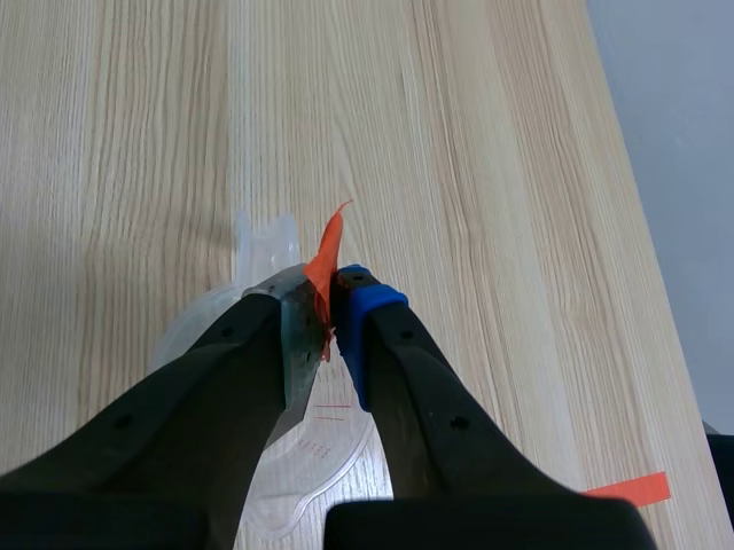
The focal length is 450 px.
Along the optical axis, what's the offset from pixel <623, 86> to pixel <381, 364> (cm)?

-57.3

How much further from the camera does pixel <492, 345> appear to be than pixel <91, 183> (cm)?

7.3

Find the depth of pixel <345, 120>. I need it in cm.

33.7

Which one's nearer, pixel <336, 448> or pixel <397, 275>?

pixel <336, 448>

